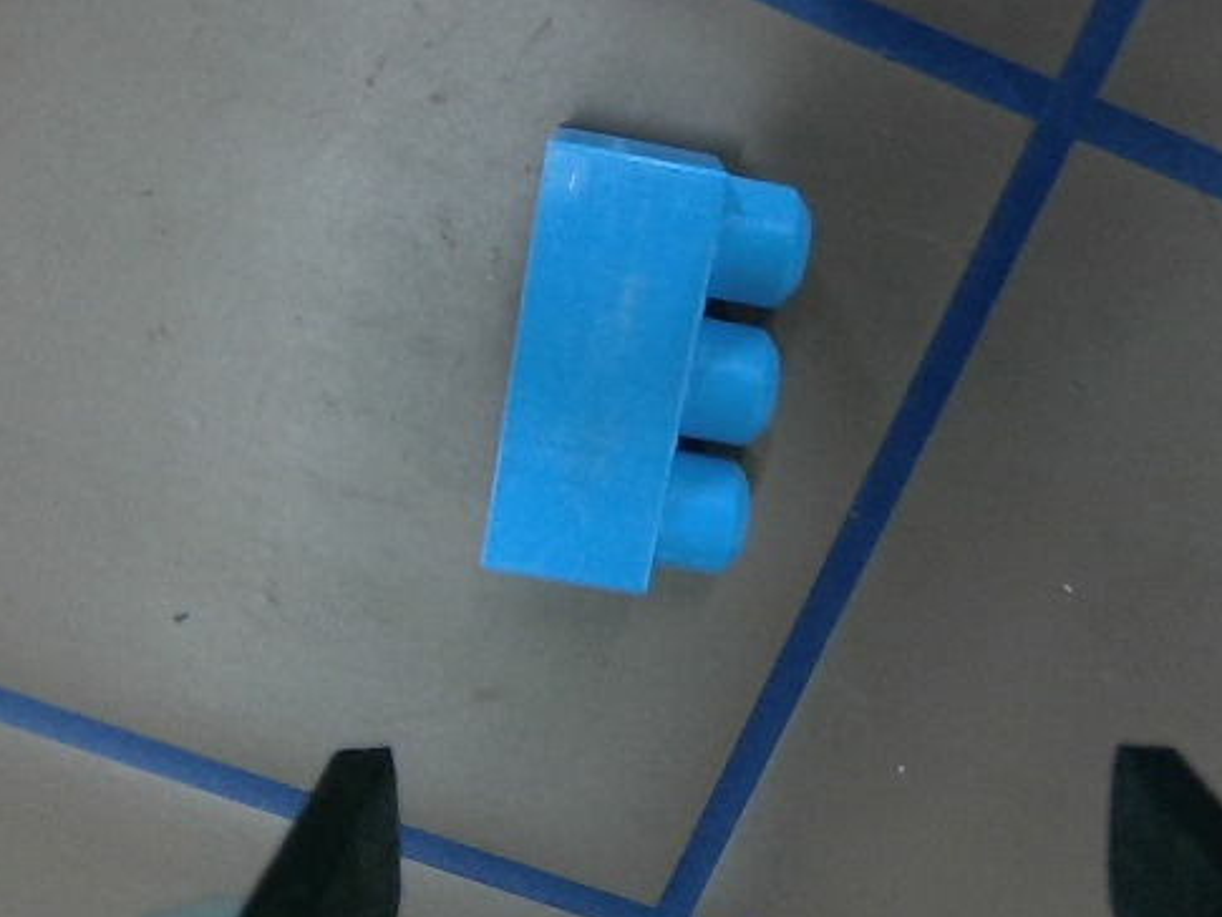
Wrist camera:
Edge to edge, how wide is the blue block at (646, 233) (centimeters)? 5.6 centimeters
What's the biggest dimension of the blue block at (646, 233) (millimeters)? 97 millimeters
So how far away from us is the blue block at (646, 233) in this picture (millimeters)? 239 millimeters
